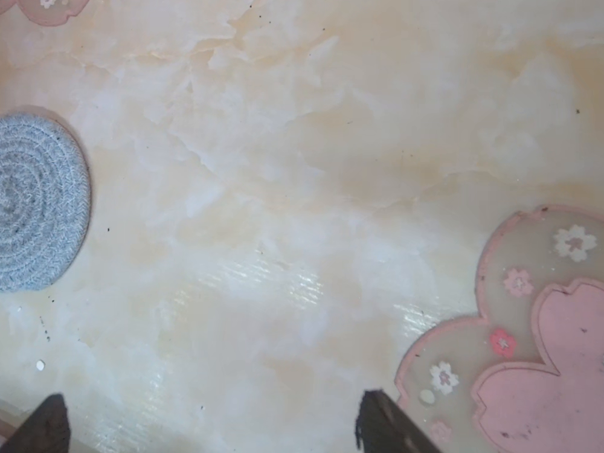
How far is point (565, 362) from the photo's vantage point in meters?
0.196

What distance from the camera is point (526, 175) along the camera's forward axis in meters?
0.202

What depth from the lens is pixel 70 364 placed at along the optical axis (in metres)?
0.215

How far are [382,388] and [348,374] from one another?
0.015 m

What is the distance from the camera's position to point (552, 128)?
201mm

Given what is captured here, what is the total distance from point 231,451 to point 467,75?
0.202m

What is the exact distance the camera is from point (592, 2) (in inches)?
7.94

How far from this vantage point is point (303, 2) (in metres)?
0.213

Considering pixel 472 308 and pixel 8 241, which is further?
pixel 8 241

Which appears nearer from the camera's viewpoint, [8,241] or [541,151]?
[541,151]

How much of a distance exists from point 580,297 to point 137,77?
234 millimetres

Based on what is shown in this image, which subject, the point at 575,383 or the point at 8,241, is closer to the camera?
the point at 575,383

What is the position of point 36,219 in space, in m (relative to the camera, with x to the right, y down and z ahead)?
(-0.162, -0.003, 0.221)

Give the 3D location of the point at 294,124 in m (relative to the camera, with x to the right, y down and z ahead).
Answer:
(-0.005, -0.050, 0.211)

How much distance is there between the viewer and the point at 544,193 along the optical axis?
0.659 feet

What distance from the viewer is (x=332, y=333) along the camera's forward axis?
204 mm

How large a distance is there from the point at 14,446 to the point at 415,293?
6.60 inches

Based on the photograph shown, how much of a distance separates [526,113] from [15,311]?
0.286 m

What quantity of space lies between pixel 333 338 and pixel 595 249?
0.112 meters

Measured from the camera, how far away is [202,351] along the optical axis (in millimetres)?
210

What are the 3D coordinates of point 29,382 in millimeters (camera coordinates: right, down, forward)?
(-158, 85, 217)
